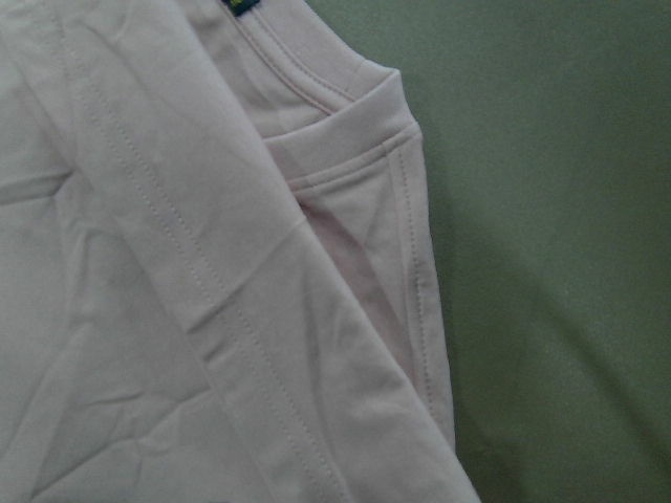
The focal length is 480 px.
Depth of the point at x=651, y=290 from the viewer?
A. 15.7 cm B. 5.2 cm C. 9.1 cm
A
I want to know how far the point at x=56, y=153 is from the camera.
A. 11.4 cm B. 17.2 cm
B
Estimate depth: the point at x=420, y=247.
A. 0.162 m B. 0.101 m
A
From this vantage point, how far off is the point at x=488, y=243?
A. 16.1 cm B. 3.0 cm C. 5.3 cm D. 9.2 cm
A
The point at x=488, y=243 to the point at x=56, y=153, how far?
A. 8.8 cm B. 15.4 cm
B
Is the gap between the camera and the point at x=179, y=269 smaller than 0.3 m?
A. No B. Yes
B
